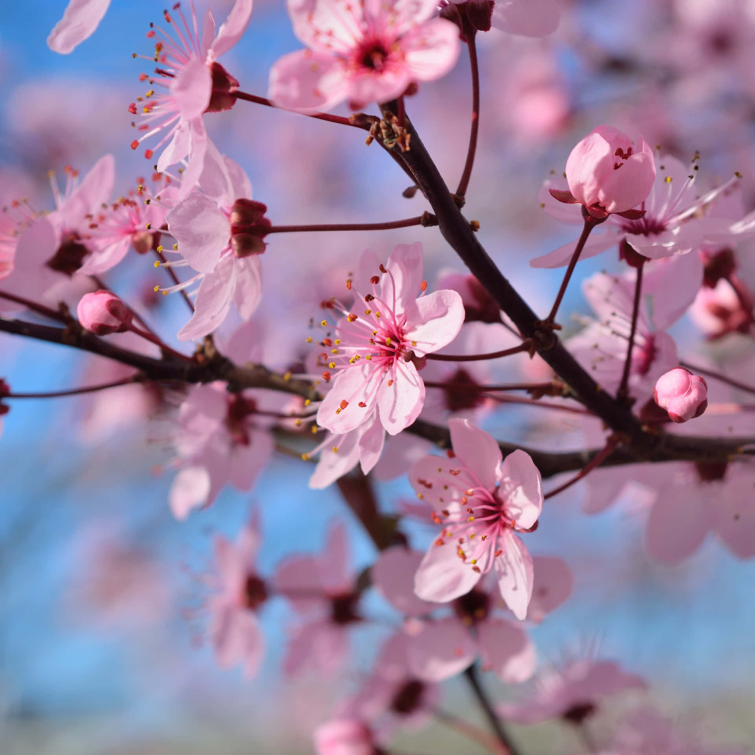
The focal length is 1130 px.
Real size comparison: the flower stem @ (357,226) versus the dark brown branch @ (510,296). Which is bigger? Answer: The dark brown branch is physically larger.
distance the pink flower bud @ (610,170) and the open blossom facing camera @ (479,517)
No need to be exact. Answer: About 42 millimeters.
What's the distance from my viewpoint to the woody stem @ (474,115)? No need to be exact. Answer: Depth: 120 millimeters.
